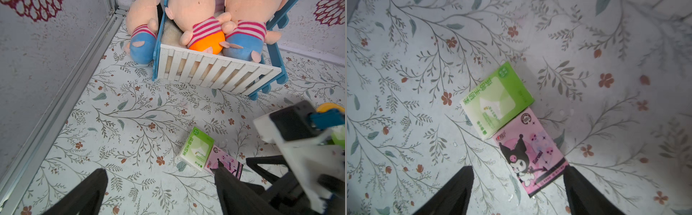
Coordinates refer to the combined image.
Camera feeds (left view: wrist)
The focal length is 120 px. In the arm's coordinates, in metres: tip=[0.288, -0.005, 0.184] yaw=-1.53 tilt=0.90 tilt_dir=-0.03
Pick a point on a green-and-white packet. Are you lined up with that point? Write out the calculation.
Green-and-white packet: at (195, 149)
Where the gripper would land if lowered vertically: (156, 168)
Error right in the picture ≈ 0.078 m
Error up in the picture ≈ 0.034 m
Picture right, in the arm's axes = (cos(yaw), sin(yaw)) = (cos(-1.53), sin(-1.53)) = (0.041, -0.999)
Picture up, in the arm's axes = (-sin(yaw), cos(yaw)) = (0.999, 0.041)
Move = error right × picture right + error up × picture up = 0.078 × (0.041, -0.999) + 0.034 × (0.999, 0.041) = (0.037, -0.077) m
Goal = tip + move = (0.288, -0.005) + (0.037, -0.077) = (0.325, -0.082) m
Distance to move = √(0.037² + (-0.077)²) = 0.085 m
Lined up (within 0.02 m)? 0.085 ≥ 0.02, so no
